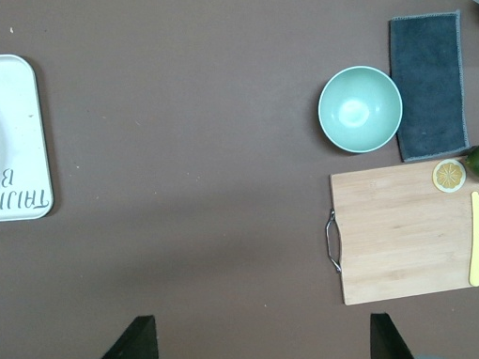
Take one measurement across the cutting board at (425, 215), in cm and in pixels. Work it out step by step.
Actual size: about 23.4 cm
Edges: (419, 163), (436, 291)
Size in the image = sqrt((436 - 419)^2 + (291 - 163)^2) = 129 px
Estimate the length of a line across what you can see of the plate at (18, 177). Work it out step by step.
Actual size: about 26.1 cm
Edges: (19, 57), (19, 219)
Size in the image = 219 - 57 = 162 px
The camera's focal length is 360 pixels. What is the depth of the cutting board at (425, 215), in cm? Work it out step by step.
Depth = focal length * actual size / size in the image = 360 * 23.4 / 129 = 65.3 cm
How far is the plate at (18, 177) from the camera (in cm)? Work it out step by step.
Depth = focal length * actual size / size in the image = 360 * 26.1 / 162 = 58.0 cm
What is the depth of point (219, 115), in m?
0.60
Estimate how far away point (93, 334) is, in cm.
63.6
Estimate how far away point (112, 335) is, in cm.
63.8
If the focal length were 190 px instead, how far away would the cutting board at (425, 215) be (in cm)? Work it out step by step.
Depth = focal length * actual size / size in the image = 190 * 23.4 / 129 = 34.5 cm
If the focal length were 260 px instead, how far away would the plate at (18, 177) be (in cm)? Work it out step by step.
Depth = focal length * actual size / size in the image = 260 * 26.1 / 162 = 41.9 cm
